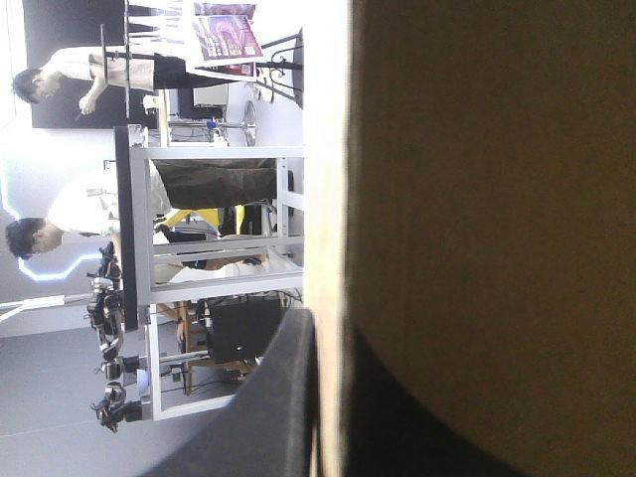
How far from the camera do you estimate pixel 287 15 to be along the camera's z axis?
3.201m

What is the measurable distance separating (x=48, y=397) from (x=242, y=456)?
4.379m

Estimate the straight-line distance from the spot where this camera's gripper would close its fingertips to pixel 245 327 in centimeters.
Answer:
384.0

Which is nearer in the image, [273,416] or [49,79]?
[273,416]

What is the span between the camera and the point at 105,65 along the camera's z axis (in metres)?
2.987

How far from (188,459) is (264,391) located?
0.020 meters

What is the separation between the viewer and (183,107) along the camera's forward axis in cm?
505.7

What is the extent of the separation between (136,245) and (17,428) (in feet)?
8.474

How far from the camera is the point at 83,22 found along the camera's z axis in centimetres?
359.0

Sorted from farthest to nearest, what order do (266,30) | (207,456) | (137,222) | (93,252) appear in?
(93,252), (266,30), (137,222), (207,456)

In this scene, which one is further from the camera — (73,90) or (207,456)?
(73,90)

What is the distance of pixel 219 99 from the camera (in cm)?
511.4

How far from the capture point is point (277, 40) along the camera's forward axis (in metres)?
3.234

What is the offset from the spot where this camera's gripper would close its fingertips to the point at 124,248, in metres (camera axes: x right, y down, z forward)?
(-0.669, 0.092, 1.622)

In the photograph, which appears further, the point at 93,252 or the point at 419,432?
the point at 93,252

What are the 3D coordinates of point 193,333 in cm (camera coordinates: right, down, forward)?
(-106.0, 105.1, 432.9)

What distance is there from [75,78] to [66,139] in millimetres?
821

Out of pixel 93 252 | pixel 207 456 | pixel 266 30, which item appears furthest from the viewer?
pixel 93 252

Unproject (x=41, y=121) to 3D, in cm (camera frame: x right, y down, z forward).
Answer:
(-209.1, -70.8, 380.8)

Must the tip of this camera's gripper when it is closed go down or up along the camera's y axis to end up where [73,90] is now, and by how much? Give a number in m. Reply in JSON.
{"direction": "up", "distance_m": 0.928}

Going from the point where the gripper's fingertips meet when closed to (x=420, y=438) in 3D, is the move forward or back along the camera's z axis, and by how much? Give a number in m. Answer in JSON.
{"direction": "back", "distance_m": 0.054}

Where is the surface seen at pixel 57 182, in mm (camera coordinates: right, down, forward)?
(-2130, -262, 4114)

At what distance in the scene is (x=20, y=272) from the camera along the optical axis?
4465 mm

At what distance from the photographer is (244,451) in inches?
2.53

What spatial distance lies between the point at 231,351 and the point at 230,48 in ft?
7.427

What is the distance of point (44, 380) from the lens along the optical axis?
12.811ft

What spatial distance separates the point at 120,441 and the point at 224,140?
3.024m
